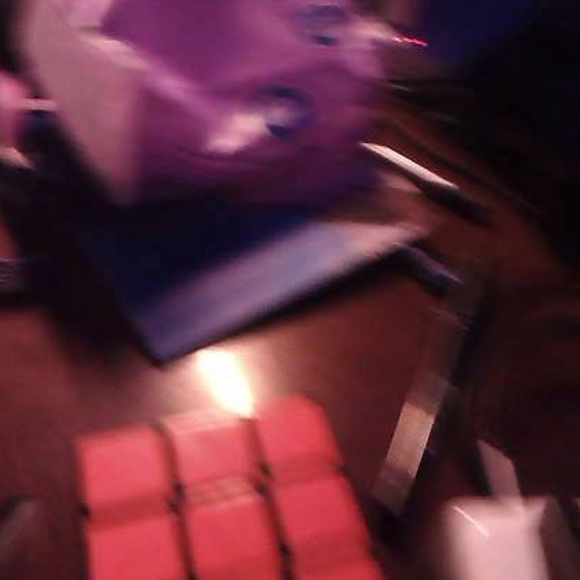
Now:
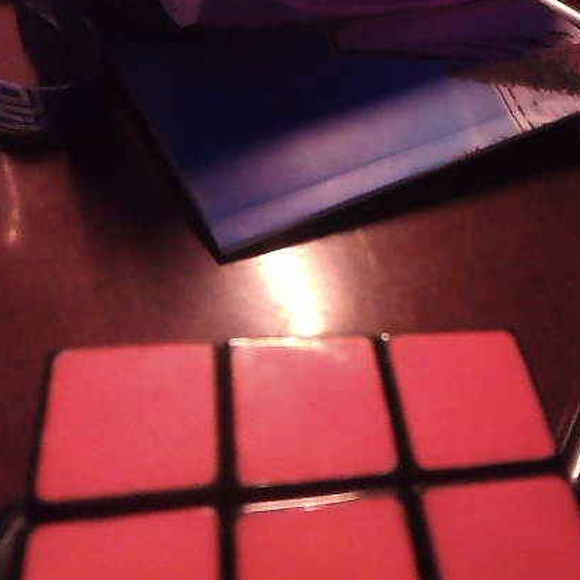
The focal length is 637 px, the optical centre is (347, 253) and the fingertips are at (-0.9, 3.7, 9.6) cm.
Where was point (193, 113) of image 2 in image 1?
[131, 263]
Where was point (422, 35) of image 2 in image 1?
[290, 193]
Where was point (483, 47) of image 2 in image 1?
[332, 197]
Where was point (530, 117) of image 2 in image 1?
[366, 246]
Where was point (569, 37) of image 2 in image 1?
[394, 185]
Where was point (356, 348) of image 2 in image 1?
[237, 426]
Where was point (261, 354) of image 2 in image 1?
[187, 433]
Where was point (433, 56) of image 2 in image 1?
[298, 206]
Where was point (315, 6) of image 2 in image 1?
[213, 183]
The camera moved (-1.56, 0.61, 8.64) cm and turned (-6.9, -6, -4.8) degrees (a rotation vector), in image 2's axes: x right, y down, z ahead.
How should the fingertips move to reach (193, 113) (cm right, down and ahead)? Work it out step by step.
Same point in image 1: (131, 263)
Lens distortion: small
Corrected for the turn = (131, 263) rotated by (6.9, 6, 4.8) degrees = (205, 172)
Parallax in y = 172 - 113 = 59 px
Pixels from centre = 172 - 253 = -81 px
Depth = (focal length · move down - pixels from centre · move ahead) / parallax = (637 · 0.61 - (-81) · 8.64) / 59 = (388.57 - (-699.84)) / 59 = 1088.41 / 59 = 18.4 cm
Right of the camera = (x - centre x) · depth / focal length = (193 - 347) · 18.4 / 637 = -4.4 cm
Down from the camera = (y - centre y) · depth / focal length = (113 - 253) · 18.4 / 637 = -4.0 cm
Offset = (right, down, depth) - fingertips = (-4.4, -4.0, 18.4) - (-0.9, 3.7, 9.6) = (-3.5, -7.7, 8.8) cm
Would the fingertips close on that exact spot? no
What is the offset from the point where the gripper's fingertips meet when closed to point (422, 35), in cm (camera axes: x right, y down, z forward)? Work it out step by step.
Same point in image 1: (290, 193)
Lens distortion: small
Corrected for the turn = (290, 193) rotated by (6.9, 6, 4.8) degrees = (365, 113)
Parallax in y = 113 - 35 = 78 px
Pixels from centre = 113 - 253 = -140 px
Depth = (focal length · move down - pixels from centre · move ahead) / parallax = (637 · 0.61 - (-140) · 8.64) / 78 = (388.57 - (-1209.6)) / 78 = 1598.17 / 78 = 20.5 cm
Right of the camera = (x - centre x) · depth / focal length = (422 - 347) · 20.5 / 637 = 2.4 cm
Down from the camera = (y - centre y) · depth / focal length = (35 - 253) · 20.5 / 637 = -7.0 cm
Offset = (right, down, depth) - fingertips = (2.4, -7.0, 20.5) - (-0.9, 3.7, 9.6) = (3.3, -10.7, 10.9) cm
Would the fingertips close on that exact spot? no
